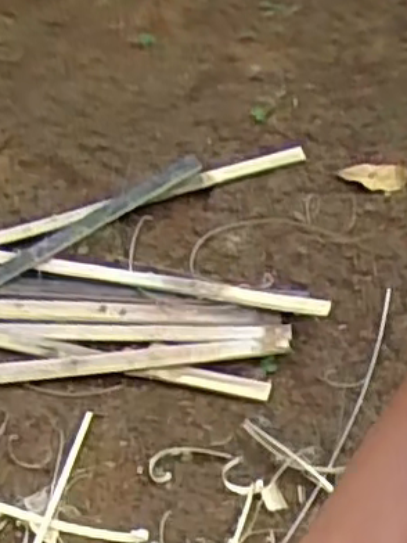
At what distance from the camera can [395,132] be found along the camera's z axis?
3.757 feet

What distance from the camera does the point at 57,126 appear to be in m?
1.289

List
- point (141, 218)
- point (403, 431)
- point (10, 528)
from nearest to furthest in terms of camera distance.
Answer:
point (403, 431) → point (10, 528) → point (141, 218)

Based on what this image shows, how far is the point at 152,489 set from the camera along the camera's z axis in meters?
0.850

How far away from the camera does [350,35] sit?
1.359 meters

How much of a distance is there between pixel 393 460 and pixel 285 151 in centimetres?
83.2

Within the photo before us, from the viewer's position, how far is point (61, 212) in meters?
1.133

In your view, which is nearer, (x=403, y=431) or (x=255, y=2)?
(x=403, y=431)

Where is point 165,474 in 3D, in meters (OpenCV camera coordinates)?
(-0.039, 0.205, 0.860)

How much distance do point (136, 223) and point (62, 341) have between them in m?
0.201

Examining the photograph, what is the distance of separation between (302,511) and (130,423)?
0.680 feet

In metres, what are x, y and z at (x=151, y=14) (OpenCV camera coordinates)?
(-0.087, -0.428, 1.512)

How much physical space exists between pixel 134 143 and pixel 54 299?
0.304m

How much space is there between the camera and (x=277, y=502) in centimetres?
81.6

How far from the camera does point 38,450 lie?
0.884 metres

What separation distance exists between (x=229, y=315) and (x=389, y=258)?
0.203m

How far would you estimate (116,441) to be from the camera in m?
0.890

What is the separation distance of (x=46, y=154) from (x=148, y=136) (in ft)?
0.482

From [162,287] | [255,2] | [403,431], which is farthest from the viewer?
[255,2]

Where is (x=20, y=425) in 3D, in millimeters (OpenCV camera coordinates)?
(-192, 162, 898)

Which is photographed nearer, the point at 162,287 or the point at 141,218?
the point at 162,287

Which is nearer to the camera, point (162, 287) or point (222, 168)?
point (162, 287)

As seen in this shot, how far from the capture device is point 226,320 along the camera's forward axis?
0.966 metres
